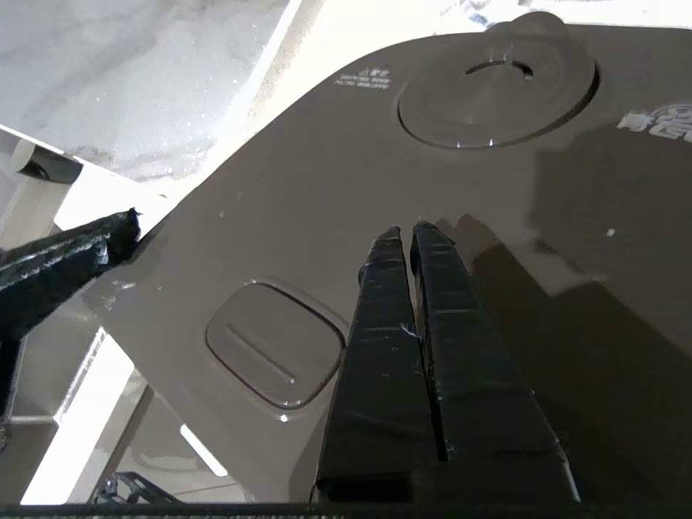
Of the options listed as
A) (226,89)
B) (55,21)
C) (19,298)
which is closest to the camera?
(19,298)

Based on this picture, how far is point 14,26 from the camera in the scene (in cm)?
49.9

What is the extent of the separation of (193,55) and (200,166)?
0.146 metres

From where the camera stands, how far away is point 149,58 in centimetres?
59.5

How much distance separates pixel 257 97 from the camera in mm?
699

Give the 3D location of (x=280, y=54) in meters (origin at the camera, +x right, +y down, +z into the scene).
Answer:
(-0.094, -0.300, 0.693)

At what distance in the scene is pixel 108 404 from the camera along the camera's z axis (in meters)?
0.758

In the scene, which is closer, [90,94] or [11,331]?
[11,331]

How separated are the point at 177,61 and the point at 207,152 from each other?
0.125 m

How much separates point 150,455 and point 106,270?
2.079 ft

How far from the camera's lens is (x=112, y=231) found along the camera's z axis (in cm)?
21.6

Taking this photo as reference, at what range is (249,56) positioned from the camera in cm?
68.0

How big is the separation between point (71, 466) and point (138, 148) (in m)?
0.510

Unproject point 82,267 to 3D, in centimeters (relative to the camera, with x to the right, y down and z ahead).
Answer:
(-11.9, 0.4, 22.0)

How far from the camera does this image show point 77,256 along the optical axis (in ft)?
0.713

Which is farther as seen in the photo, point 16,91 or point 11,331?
point 16,91

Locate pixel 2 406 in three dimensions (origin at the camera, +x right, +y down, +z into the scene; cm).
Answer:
(-15.6, 6.7, 22.3)

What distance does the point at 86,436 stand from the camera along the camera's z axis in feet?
2.490

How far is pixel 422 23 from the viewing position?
55.5 cm

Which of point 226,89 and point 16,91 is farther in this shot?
point 226,89

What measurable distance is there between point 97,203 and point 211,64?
0.446 metres

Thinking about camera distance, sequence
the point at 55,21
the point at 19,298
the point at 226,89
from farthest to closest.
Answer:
1. the point at 226,89
2. the point at 55,21
3. the point at 19,298

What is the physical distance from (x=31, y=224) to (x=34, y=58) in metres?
0.719
